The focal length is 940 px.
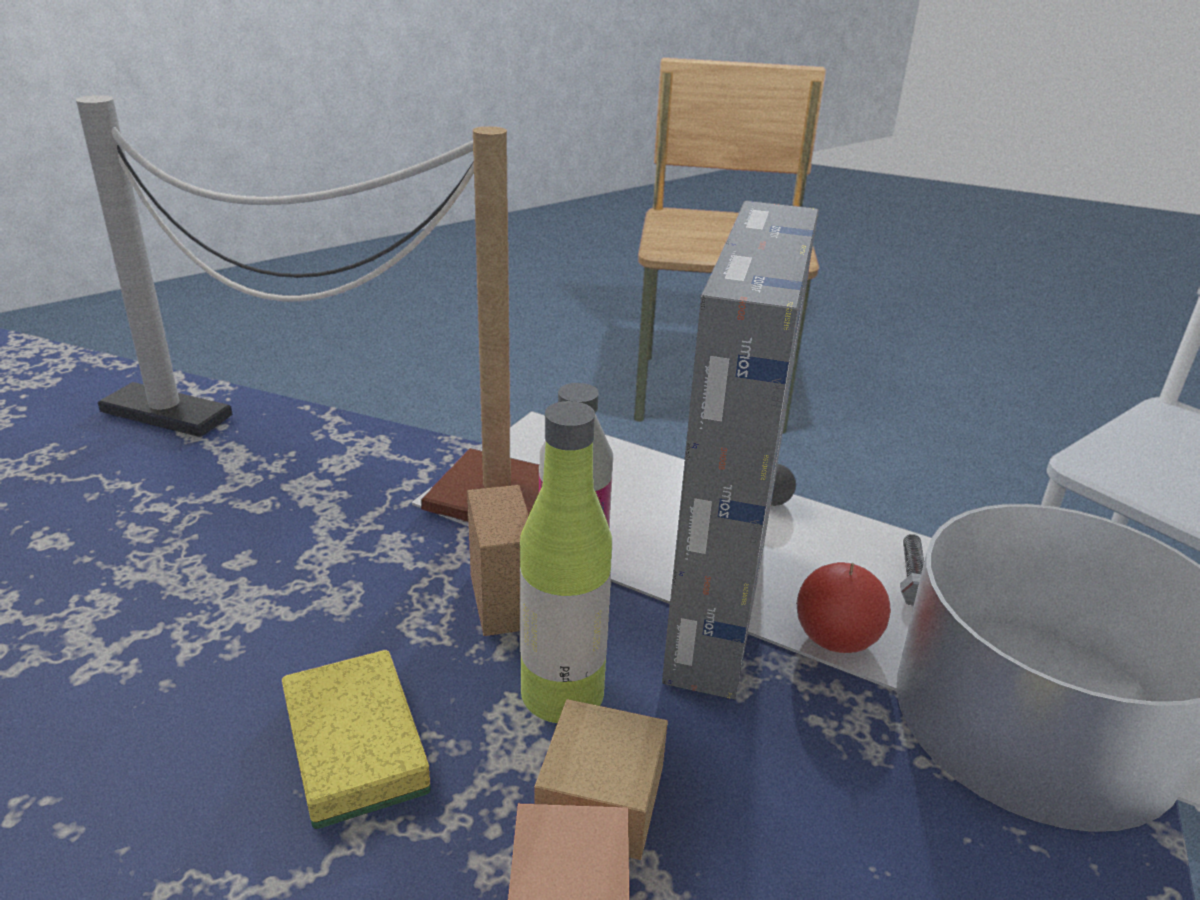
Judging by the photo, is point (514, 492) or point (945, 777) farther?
point (514, 492)

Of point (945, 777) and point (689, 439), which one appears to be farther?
point (945, 777)

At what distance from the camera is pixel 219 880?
0.547 metres

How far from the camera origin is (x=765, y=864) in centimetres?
57.0

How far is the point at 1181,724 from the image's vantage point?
545mm

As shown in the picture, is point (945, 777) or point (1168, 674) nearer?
point (945, 777)

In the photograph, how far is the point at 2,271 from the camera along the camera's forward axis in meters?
2.919

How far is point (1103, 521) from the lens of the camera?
0.691 metres

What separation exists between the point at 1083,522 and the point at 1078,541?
0.66 inches

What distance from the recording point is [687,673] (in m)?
0.678

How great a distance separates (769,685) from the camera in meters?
0.697

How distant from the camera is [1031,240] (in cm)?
398.6

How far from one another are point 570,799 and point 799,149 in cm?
225.9

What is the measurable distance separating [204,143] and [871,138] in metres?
3.764

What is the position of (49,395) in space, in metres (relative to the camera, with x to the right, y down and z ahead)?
(-0.598, -0.059, 1.025)

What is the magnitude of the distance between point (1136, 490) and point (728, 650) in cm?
111.1

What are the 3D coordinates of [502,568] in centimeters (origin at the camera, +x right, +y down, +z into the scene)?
(-7.2, 8.8, 69.9)
